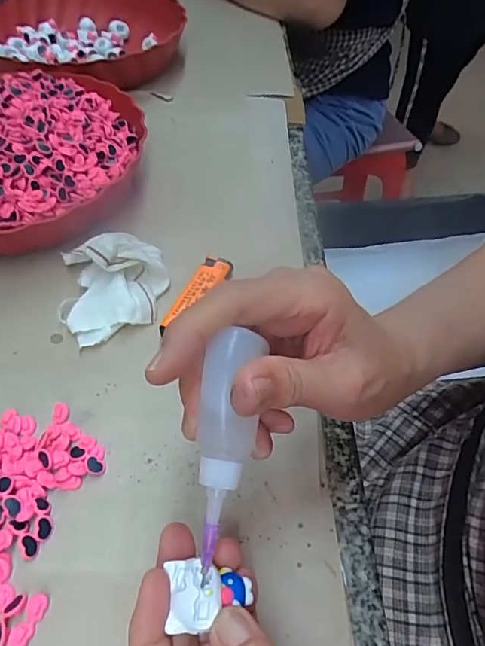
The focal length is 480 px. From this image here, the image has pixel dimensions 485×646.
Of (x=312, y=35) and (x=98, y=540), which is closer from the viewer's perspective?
(x=98, y=540)

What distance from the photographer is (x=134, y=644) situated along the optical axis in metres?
0.17

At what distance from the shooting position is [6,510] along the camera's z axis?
25.1cm

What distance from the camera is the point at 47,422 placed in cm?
29.5

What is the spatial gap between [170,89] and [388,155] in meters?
0.65

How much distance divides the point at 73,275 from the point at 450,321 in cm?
26.6

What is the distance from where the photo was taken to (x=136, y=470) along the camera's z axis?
0.911 feet

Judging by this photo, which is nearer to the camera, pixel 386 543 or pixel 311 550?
pixel 311 550

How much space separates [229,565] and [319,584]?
0.217 ft

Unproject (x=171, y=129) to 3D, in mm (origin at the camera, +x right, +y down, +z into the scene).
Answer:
(-76, -204, 510)

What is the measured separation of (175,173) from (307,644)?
0.40 metres

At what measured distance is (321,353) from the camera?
0.21m

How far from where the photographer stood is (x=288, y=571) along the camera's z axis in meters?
0.24

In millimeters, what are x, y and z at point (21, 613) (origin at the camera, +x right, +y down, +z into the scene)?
(-107, 140, 226)

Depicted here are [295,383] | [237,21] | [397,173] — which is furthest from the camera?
[397,173]

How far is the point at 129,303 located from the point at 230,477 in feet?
0.60

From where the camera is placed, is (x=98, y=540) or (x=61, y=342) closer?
(x=98, y=540)

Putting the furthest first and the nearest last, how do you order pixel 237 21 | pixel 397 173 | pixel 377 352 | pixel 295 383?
pixel 397 173 → pixel 237 21 → pixel 377 352 → pixel 295 383

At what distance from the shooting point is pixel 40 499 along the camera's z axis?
0.26 metres

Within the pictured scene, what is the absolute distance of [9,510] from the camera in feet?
0.82

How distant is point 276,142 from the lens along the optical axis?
1.627 ft

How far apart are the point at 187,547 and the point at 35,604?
0.09 meters

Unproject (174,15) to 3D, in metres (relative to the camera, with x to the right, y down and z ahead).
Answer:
(-0.089, -0.398, 0.626)
